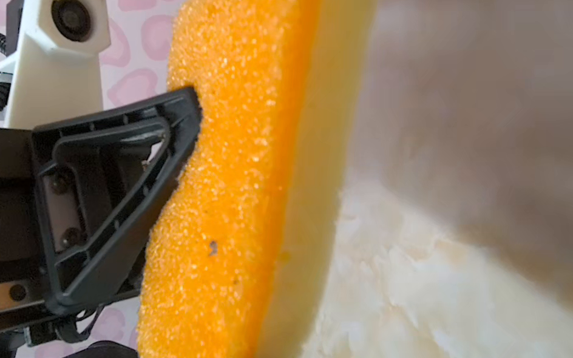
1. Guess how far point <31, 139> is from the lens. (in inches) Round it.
Around 6 inches
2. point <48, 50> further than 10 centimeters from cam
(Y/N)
Y
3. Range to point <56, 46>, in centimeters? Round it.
Around 17 centimeters
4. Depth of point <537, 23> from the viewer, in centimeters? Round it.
Around 15 centimeters
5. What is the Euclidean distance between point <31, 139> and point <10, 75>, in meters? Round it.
Around 0.07 meters
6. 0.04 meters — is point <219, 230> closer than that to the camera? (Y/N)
N
